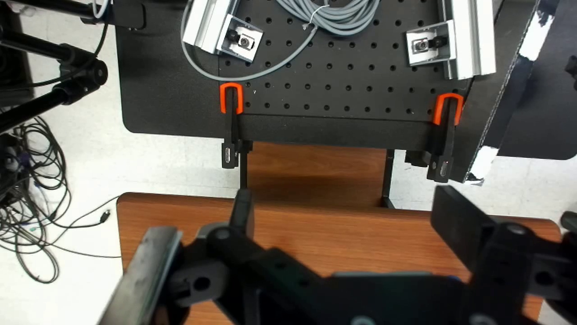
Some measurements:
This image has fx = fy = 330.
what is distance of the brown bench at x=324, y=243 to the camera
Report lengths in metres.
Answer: 0.456 metres.
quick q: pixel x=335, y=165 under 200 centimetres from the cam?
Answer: Yes.
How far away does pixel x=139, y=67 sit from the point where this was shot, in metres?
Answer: 0.445 metres.
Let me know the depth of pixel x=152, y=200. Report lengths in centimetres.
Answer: 46.7 centimetres.
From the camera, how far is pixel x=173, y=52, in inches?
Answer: 17.1 inches.
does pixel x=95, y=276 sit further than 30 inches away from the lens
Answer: Yes.
